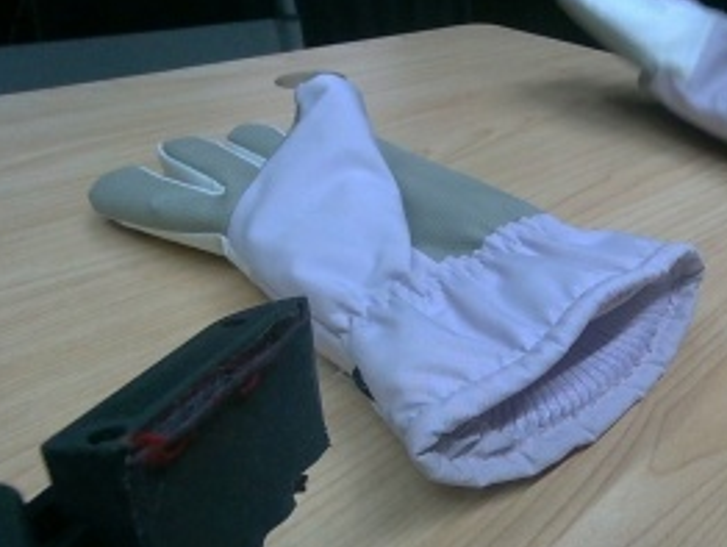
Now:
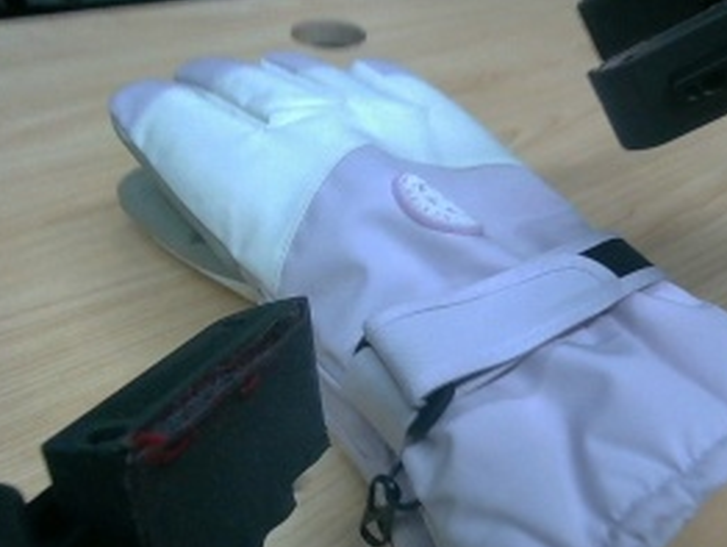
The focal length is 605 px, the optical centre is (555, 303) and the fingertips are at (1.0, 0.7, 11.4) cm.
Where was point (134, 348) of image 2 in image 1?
[108, 309]
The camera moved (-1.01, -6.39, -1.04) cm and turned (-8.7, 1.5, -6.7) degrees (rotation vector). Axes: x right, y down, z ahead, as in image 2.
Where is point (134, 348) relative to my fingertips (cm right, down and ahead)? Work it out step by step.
Same point in image 1: (108, 309)
Lens distortion: small
Without the rotation = (108, 309) rotated by (8.7, -1.5, 6.7) degrees = (83, 160)
Shift in y = 160 - 348 = -188 px
Pixels from centre = 160 - 303 = -143 px
Depth = (focal length * move down - pixels from centre * move ahead) / shift = (605 * (-6.39) - (-143) * (-1.04)) / (-188) = (-3865.95 - 148.72) / (-188) = -4014.67 / (-188) = 21.4 cm
Right of the camera ~ -15.1 cm
Down from the camera ~ 1.6 cm
From the fingertips = (right, down, depth) - fingertips = (-15.1, 1.6, 21.4) - (1.0, 0.7, 11.4) = (-16.1, 0.9, 10.0) cm
If I closed now, would that point be between the fingertips? no
